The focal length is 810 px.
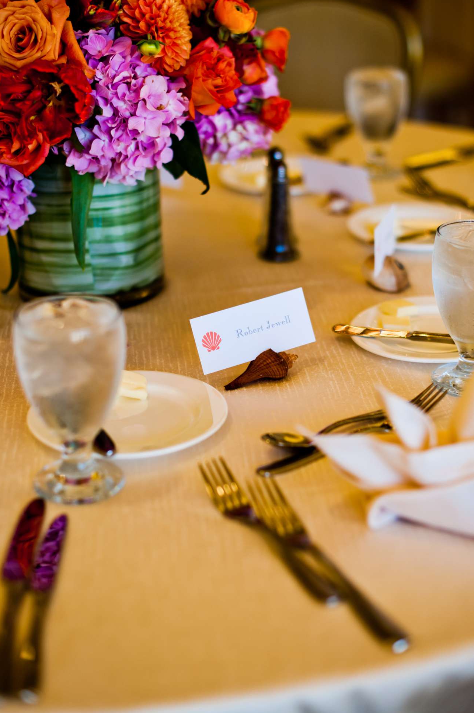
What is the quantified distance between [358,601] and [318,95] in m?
2.09

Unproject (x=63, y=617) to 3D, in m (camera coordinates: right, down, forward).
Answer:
(-0.12, 0.19, 0.58)

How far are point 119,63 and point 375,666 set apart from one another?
2.14ft

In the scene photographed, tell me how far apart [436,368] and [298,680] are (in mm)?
494

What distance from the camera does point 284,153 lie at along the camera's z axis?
1.64m

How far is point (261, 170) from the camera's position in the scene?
162 centimetres

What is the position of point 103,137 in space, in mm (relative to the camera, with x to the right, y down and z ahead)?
(-148, -243, 895)

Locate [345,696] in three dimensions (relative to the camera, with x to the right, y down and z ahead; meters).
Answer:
(0.07, 0.22, 0.53)

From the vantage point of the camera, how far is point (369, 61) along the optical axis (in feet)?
7.58

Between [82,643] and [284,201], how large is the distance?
823 millimetres

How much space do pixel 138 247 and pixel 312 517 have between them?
0.51 metres

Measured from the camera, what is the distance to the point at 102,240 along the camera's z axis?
3.37ft

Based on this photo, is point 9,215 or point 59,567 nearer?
point 59,567

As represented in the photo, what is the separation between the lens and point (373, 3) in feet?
7.45

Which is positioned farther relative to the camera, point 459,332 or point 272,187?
point 272,187

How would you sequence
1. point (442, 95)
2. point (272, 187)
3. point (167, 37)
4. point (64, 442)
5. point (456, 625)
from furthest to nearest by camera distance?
point (442, 95) → point (272, 187) → point (167, 37) → point (64, 442) → point (456, 625)

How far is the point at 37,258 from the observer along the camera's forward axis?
104 centimetres

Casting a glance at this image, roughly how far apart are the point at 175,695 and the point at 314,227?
3.27 ft

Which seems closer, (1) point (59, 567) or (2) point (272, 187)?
(1) point (59, 567)

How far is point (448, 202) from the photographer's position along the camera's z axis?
4.78ft

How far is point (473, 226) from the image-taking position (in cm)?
91

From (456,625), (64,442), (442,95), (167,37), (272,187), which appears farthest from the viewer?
(442,95)

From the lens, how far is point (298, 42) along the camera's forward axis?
234 cm
